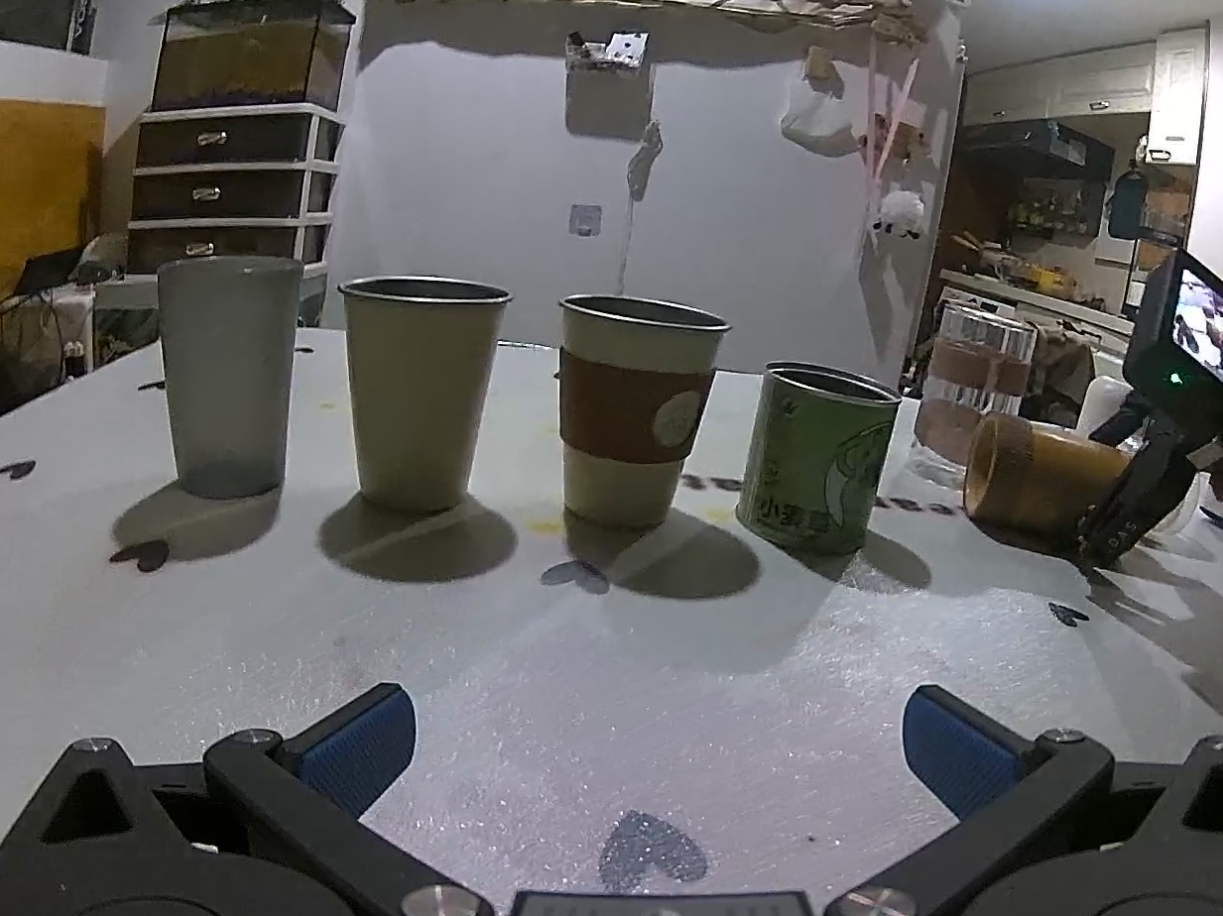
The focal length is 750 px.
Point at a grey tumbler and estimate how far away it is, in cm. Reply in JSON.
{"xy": [227, 311], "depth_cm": 26.7}
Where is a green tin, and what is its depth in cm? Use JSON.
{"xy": [822, 423], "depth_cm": 32.3}
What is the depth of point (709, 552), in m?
0.329
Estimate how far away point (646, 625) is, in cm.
26.5
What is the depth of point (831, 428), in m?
0.323
